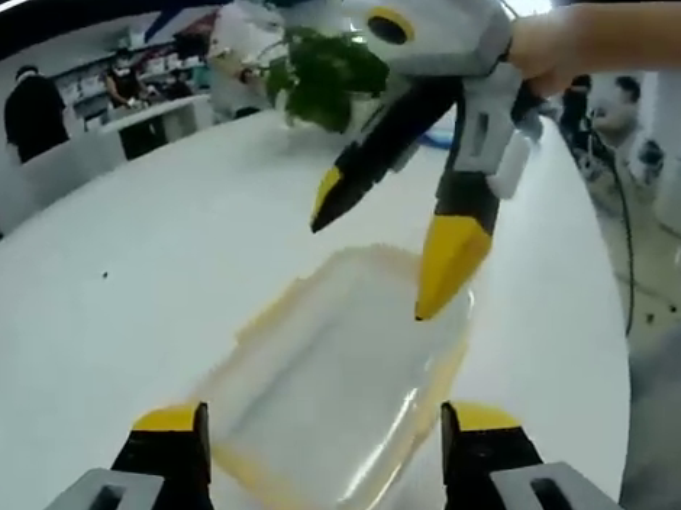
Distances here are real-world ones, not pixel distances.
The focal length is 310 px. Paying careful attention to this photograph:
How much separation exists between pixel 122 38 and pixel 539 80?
17.149 feet

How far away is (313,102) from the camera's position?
0.606 metres

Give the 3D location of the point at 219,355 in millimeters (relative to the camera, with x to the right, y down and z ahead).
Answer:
(-102, 86, 239)

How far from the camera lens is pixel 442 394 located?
0.204 metres

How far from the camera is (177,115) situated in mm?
2619

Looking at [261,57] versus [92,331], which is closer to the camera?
[92,331]

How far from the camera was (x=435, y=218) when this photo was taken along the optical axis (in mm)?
138

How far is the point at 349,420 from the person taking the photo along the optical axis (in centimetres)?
19.2

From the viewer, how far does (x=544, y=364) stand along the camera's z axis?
215 millimetres

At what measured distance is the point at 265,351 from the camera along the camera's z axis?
242 millimetres

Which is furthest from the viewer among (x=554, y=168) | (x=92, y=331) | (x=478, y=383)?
(x=554, y=168)

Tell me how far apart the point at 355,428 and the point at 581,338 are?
9.36 inches

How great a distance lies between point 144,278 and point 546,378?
438 millimetres

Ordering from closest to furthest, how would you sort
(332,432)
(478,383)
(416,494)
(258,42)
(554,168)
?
1. (416,494)
2. (332,432)
3. (478,383)
4. (554,168)
5. (258,42)

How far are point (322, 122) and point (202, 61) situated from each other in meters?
4.473

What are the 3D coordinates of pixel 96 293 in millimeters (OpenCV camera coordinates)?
(-309, 47, 300)

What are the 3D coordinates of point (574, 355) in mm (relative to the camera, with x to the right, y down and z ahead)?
(221, 92, 216)

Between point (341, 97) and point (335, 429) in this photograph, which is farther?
point (341, 97)

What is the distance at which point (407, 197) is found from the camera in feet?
1.520

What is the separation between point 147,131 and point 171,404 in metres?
3.617

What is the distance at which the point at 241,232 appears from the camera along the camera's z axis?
396 mm

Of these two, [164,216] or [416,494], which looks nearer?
[416,494]

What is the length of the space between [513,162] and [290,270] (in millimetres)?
254
